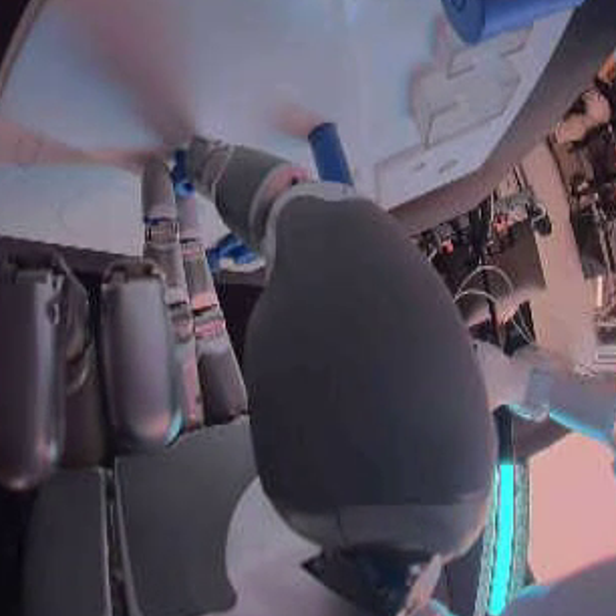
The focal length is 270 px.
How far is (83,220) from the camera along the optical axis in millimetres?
134

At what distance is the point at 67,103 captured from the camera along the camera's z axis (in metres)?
0.062

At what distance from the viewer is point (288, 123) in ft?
0.439

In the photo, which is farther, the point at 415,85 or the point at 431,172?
the point at 431,172

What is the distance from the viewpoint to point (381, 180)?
0.244 meters

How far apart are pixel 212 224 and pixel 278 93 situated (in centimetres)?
12.9

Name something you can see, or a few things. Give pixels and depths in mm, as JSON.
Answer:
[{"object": "peg", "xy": [323, 149], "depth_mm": 127}, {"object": "board", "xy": [240, 3], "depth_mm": 64}]

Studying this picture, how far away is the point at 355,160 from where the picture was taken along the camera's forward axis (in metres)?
0.197

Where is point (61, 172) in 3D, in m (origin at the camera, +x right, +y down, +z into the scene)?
(-0.121, -0.052, 0.089)

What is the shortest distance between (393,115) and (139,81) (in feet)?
0.494

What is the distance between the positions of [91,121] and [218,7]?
6.6 centimetres

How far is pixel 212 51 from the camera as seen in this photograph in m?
0.077

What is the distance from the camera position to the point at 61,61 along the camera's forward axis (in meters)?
0.048

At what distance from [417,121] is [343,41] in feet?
0.299

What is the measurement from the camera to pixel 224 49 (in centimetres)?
7.8

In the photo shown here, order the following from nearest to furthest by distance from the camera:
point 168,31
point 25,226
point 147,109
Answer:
point 168,31 < point 147,109 < point 25,226

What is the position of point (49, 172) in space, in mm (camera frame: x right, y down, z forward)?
(-125, -51, 85)

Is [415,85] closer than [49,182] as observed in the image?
No
